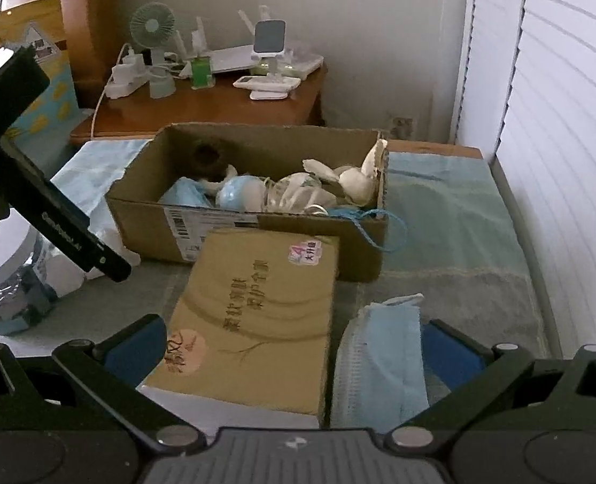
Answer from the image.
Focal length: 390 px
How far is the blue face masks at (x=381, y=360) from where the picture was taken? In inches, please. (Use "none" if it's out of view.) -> 9.0 inches
